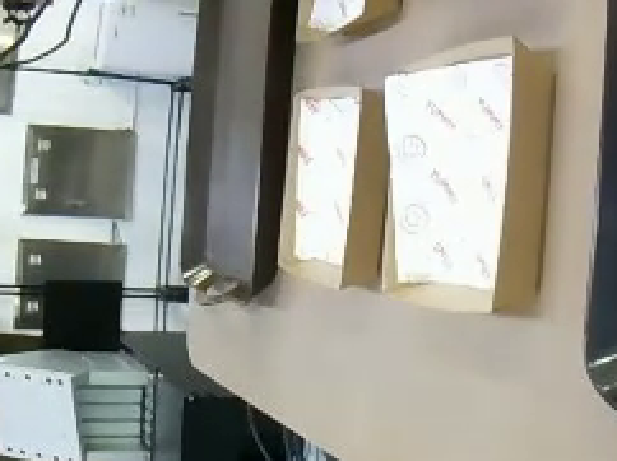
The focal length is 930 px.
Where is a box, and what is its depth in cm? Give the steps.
Pixel: (465, 113)
Opposite edges: (466, 309), (469, 47)
Size in the image = √((469 - 466)² + (309 - 47)²) = 262 px
Actual size ≈ 15.2 cm
Distance = focal length × actual size / size in the image = 930 × 15.2 / 262 = 54.0 cm
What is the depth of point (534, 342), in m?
0.485
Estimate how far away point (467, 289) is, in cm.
53.3
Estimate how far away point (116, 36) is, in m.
3.931
